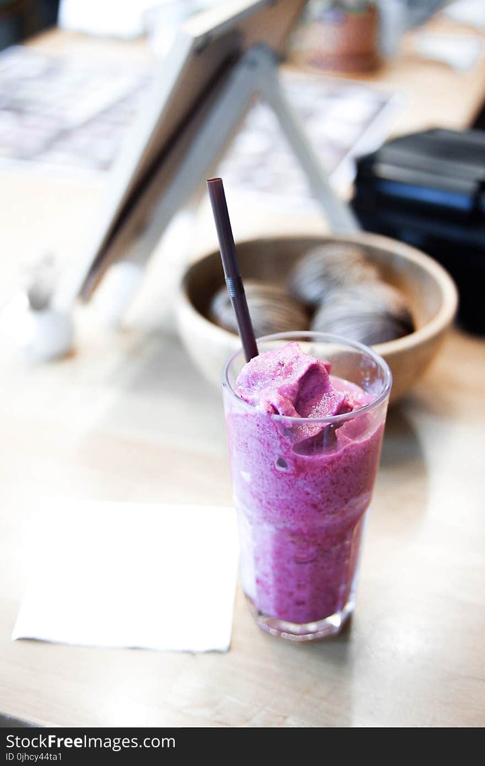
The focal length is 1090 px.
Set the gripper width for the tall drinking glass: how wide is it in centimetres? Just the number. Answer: 7
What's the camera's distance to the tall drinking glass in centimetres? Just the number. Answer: 54
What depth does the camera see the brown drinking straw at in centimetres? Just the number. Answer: 54
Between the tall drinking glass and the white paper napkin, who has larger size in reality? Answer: tall drinking glass
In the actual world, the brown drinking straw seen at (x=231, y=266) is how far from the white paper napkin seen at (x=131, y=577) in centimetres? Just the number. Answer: 20
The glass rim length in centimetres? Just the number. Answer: 9
